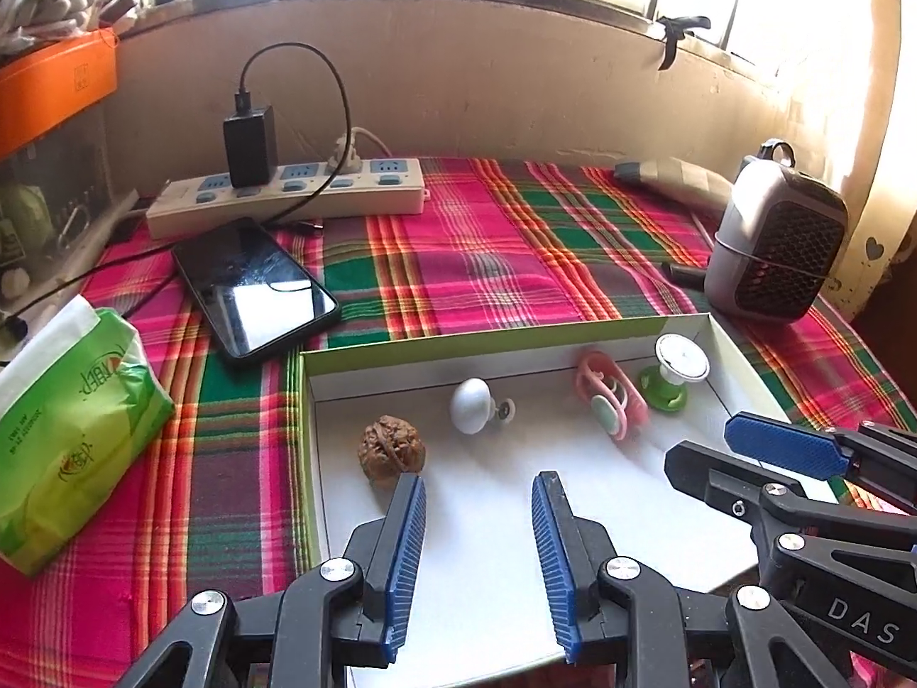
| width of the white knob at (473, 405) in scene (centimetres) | 2 |
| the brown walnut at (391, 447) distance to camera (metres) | 0.17 |
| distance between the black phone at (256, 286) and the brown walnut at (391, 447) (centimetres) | 16 |
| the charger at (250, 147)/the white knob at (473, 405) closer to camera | white knob |
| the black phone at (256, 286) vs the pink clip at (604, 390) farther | black phone |
